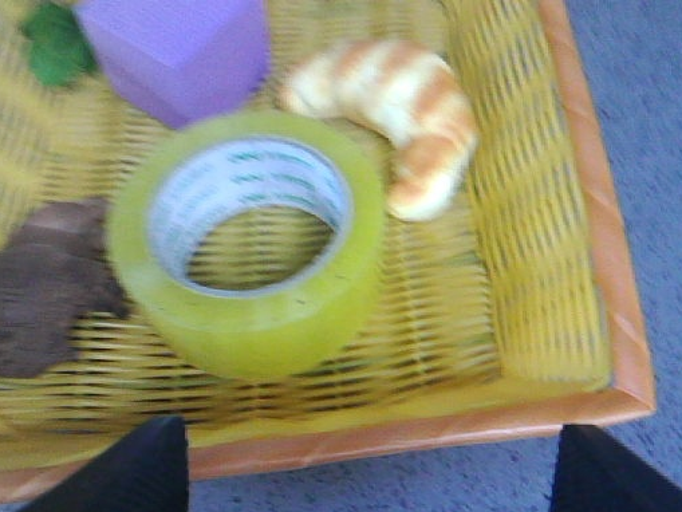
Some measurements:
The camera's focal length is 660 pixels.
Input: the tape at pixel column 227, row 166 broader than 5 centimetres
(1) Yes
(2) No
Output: 1
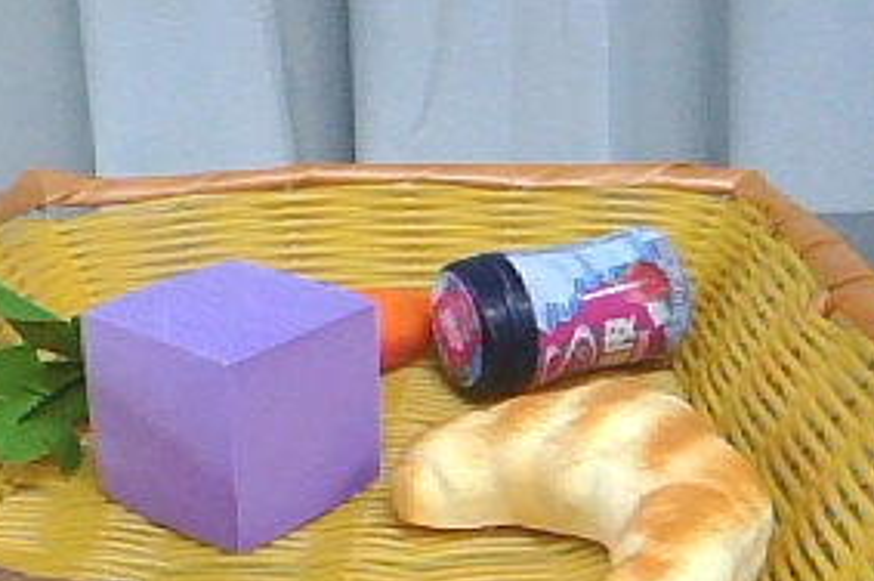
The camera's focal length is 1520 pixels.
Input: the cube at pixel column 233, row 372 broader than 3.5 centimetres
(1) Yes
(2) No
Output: 1
